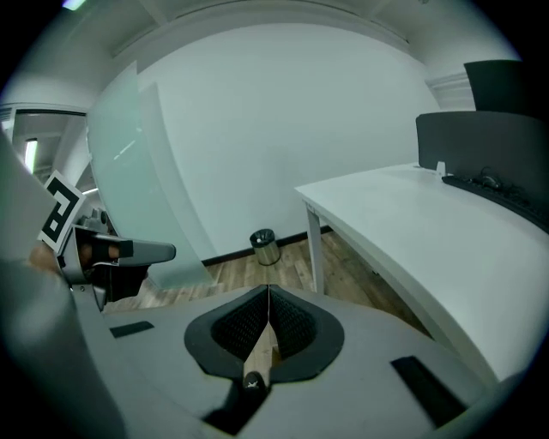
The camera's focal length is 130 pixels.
Figure out the depth difference between the spot at pixel (250, 174) and the closer spot at pixel (389, 272)
Give it in millimetres. Reply in plain English.
by 988 mm
need distance the spot at pixel (166, 209) to the spot at pixel (240, 135)
Give it in millimetres. Reply in plain English.
Roughly 857 mm.
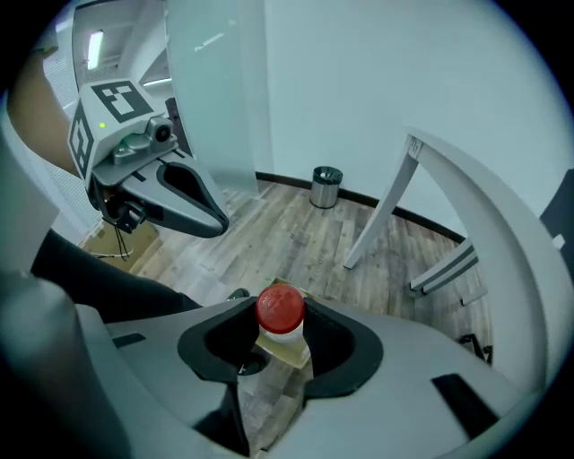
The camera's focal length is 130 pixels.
Figure out the depth difference between the spot at pixel (260, 142) and the closer spot at pixel (374, 291)
Give it in millimetres. Reply in plain English.
by 523 mm
need distance the spot at pixel (206, 149) to the spot at pixel (254, 105)
Give it in millimetres. Reply in plain English.
Roughly 622 mm.
